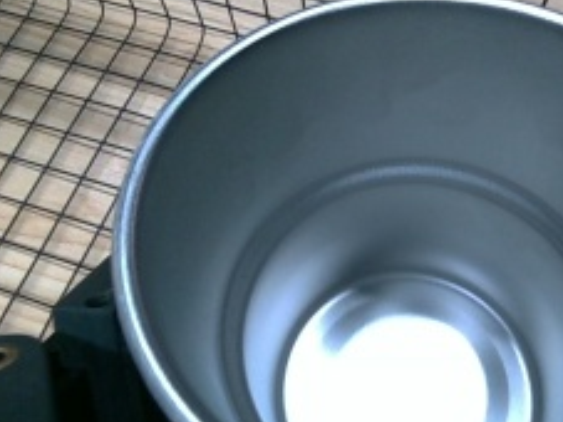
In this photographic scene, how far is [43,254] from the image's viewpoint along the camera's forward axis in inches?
6.66

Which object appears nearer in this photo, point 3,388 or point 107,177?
point 3,388

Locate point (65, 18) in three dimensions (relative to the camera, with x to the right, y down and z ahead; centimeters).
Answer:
(-7.5, -6.8, 20.8)

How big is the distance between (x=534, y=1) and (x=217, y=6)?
0.116 meters

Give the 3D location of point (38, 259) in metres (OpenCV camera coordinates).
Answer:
(-0.069, 0.014, 0.169)

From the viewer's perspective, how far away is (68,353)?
0.074 metres

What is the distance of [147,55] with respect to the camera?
195 mm

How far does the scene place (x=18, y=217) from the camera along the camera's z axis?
17.7 cm

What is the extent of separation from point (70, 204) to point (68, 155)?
0.018 m

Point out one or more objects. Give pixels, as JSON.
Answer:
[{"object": "steel cup", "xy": [445, 256]}]

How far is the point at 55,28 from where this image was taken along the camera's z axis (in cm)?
20.6

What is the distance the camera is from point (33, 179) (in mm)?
181

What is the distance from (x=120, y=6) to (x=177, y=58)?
33mm

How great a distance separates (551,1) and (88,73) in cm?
16.6

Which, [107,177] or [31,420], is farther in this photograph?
[107,177]

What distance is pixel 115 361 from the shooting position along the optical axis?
0.238 feet

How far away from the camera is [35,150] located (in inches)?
7.32
